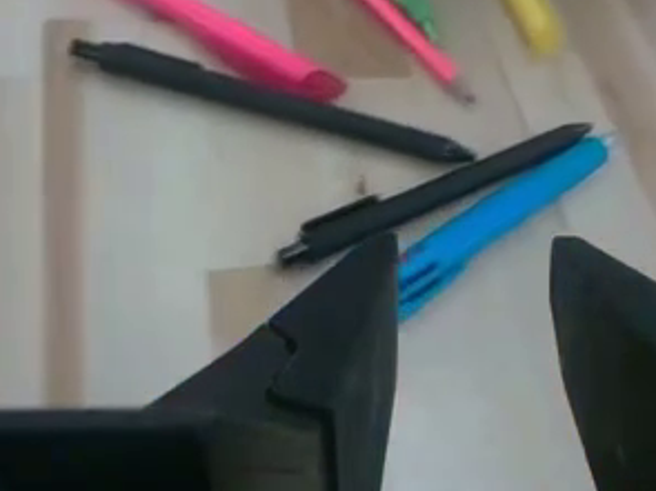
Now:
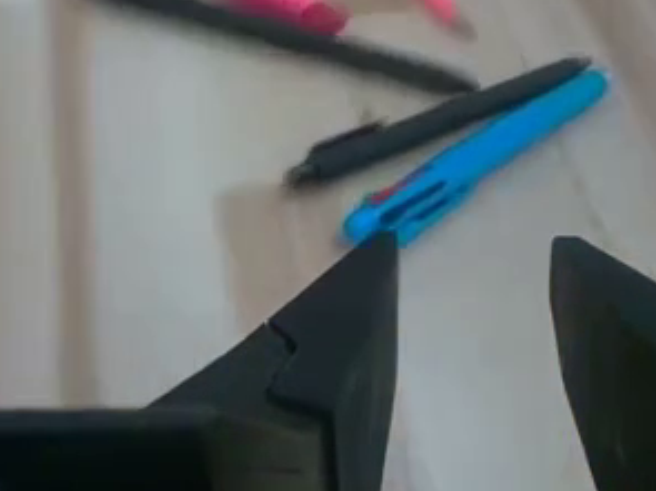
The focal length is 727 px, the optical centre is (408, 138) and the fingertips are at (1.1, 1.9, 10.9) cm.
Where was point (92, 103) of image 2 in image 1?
[84, 181]
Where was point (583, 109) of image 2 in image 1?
[583, 179]
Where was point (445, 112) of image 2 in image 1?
[443, 184]
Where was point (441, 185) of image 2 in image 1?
[435, 264]
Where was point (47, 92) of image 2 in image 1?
[40, 169]
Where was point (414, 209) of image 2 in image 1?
[408, 289]
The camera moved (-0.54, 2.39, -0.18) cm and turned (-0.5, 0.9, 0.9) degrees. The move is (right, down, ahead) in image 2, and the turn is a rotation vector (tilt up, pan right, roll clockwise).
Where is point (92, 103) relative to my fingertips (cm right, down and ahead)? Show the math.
In image 1: (84, 181)
Lens distortion: small
With the camera's turn undone = (84, 181) rotated by (0.5, -0.9, -0.9) degrees = (71, 180)
Disparity in y = 180 - 103 = 77 px
Pixels from centre = 180 - 138 = 42 px
Depth = (focal length * move down - pixels from centre * move ahead) / disparity = (727 * 2.39 - 42 * (-0.18)) / 77 = (1737.53 - (-7.56)) / 77 = 1745.09 / 77 = 22.7 cm
Right of the camera = (x - centre x) * depth / focal length = (92 - 408) * 22.7 / 727 = -9.9 cm
Down from the camera = (y - centre y) * depth / focal length = (103 - 138) * 22.7 / 727 = -1.1 cm
Offset = (right, down, depth) - fingertips = (-9.9, -1.1, 22.7) - (1.1, 1.9, 10.9) = (-11.0, -3.0, 11.8) cm
Between the fingers? no
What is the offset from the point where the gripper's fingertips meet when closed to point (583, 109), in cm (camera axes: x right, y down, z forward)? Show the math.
In image 1: (583, 179)
Lens distortion: small
With the camera's turn undone = (583, 179) rotated by (0.5, -0.9, -0.9) degrees = (571, 170)
Disparity in y = 170 - 109 = 61 px
Pixels from centre = 170 - 138 = 32 px
Depth = (focal length * move down - pixels from centre * move ahead) / disparity = (727 * 2.39 - 32 * (-0.18)) / 61 = (1737.53 - (-5.76)) / 61 = 1743.29 / 61 = 28.6 cm
Right of the camera = (x - centre x) * depth / focal length = (583 - 408) * 28.6 / 727 = 6.9 cm
Down from the camera = (y - centre y) * depth / focal length = (109 - 138) * 28.6 / 727 = -1.1 cm
Offset = (right, down, depth) - fingertips = (6.9, -1.1, 28.6) - (1.1, 1.9, 10.9) = (5.8, -3.0, 17.7) cm
Between the fingers? no
